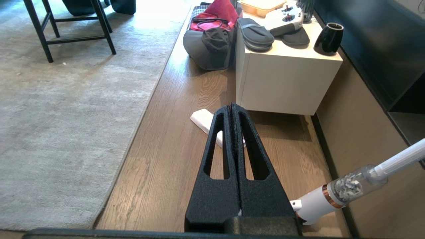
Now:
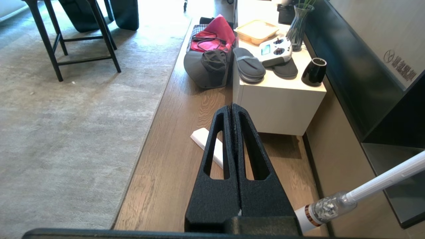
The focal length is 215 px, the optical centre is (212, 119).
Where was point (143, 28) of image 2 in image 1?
[140, 12]
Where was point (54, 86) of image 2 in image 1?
[43, 67]
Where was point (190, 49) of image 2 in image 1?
[190, 29]
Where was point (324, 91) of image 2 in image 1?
[341, 60]
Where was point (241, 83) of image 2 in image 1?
[246, 51]
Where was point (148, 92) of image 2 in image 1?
[145, 73]
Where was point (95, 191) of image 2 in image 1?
[83, 174]
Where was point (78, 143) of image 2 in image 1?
[67, 124]
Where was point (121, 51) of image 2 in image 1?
[116, 34]
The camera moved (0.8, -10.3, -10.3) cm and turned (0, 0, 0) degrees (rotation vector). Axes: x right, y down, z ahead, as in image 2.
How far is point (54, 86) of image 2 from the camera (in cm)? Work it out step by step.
Same point in image 1: (43, 67)
Lens distortion: small
Corrected for the turn = (43, 67) rotated by (0, 0, 0) degrees = (43, 67)
Shift in y = 67 − 86 = -19 px
Pixels from centre = 67 − 119 = -52 px
Depth = (focal length × move down − pixels from centre × move ahead) ÷ shift = (215 × (-10.3) − (-52) × (-10.3)) ÷ (-19) = (-2214.5 − 535.6) ÷ (-19) = -2750.1 ÷ (-19) = 144.7 cm
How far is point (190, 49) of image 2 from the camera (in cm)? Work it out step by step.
Same point in image 1: (190, 29)
Lens distortion: small
Corrected for the turn = (190, 29) rotated by (0, 0, 0) degrees = (190, 29)
Shift in y = 29 − 49 = -20 px
Pixels from centre = 29 − 119 = -90 px
Depth = (focal length × move down − pixels from centre × move ahead) ÷ shift = (215 × (-10.3) − (-90) × (-10.3)) ÷ (-20) = (-2214.5 − 927) ÷ (-20) = -3141.5 ÷ (-20) = 157.1 cm
